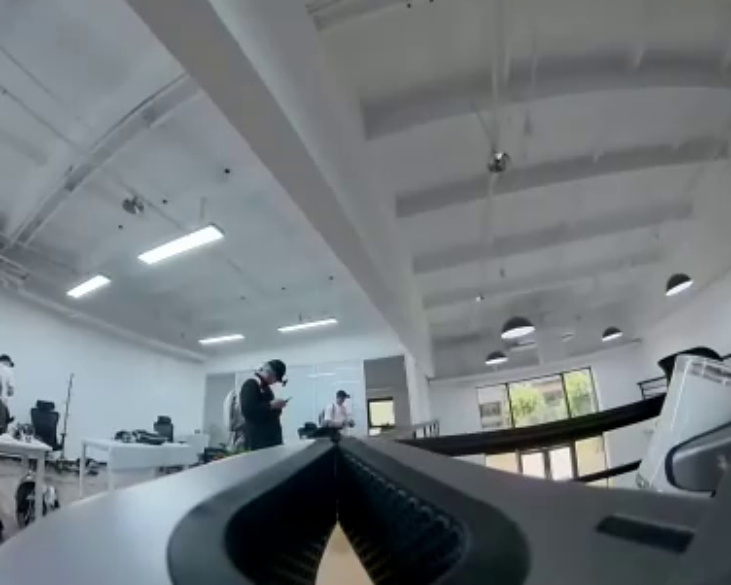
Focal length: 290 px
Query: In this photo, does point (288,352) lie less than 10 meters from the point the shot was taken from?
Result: Yes
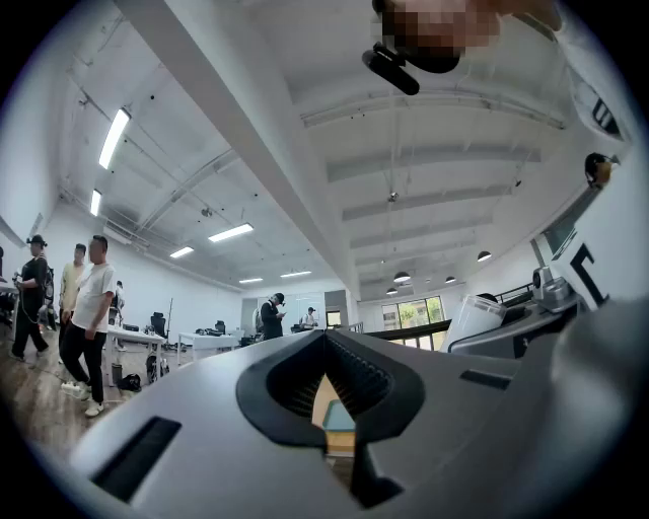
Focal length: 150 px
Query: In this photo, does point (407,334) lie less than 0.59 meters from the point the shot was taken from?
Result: No
